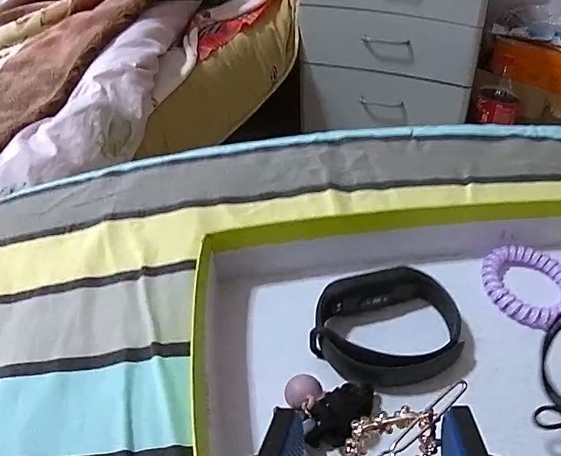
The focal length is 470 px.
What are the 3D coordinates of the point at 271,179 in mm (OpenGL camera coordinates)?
(-6, 31, -299)

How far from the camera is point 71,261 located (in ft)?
0.853

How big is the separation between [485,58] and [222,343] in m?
1.118

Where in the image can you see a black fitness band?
(389,328)

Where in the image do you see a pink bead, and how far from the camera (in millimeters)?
(303, 392), 168 millimeters

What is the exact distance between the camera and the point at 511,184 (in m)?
0.287

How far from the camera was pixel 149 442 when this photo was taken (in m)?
0.174

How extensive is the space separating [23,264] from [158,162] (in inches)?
4.63

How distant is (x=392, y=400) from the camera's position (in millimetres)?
177

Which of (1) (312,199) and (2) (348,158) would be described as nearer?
(1) (312,199)

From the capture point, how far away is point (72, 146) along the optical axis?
498 millimetres

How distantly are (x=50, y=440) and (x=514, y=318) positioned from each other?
8.87 inches

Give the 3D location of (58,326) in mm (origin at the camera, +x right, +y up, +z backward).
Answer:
(-119, -47, -225)

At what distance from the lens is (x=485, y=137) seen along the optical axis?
1.079 ft

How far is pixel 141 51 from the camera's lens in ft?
2.134

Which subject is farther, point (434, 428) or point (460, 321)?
point (460, 321)

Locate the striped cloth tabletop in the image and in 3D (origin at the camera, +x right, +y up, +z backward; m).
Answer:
(57,309), at (-0.123, -0.039, -0.234)

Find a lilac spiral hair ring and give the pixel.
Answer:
(530, 274)

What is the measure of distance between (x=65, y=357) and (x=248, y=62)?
0.767 metres

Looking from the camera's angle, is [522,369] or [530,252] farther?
[530,252]

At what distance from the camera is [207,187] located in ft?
0.979
